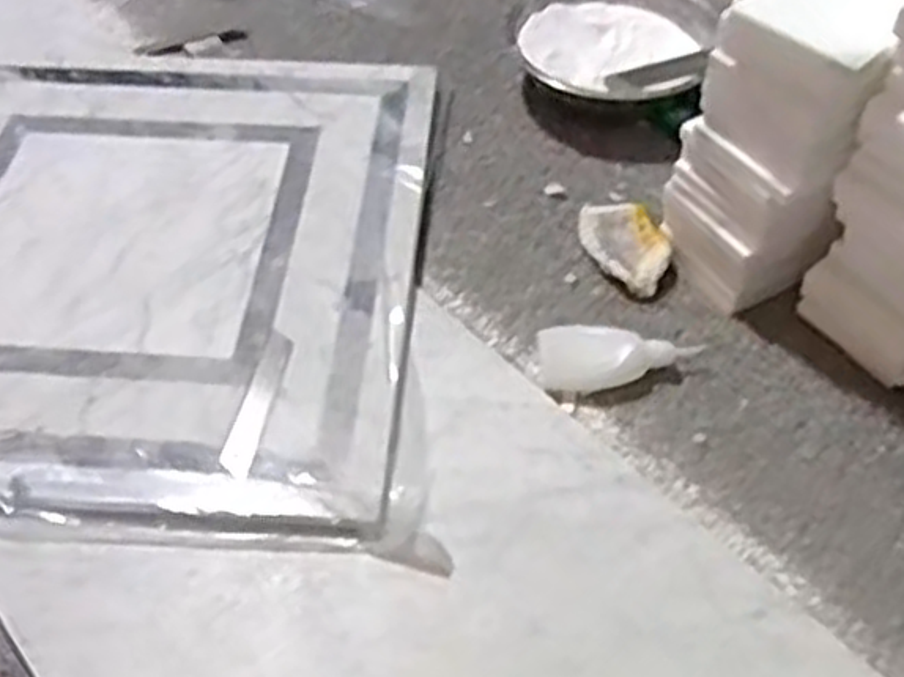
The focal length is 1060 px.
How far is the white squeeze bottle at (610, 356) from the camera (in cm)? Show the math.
Edges: (535, 351), (702, 351)
True size ≈ 10.1 cm
Size in the image = 702 - 535 = 167 px
Distance from the camera = focal length × true size / size in the image = 1060 × 10.1 / 167 = 64.1 cm
